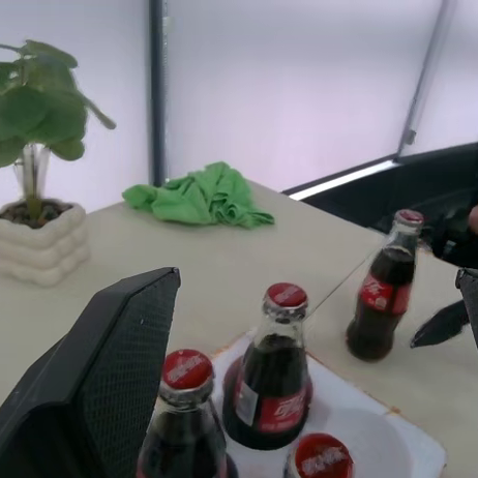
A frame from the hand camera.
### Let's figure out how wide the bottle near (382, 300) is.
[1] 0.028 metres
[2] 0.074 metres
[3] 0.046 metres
3

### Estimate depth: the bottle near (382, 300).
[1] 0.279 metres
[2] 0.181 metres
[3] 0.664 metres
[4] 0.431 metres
4

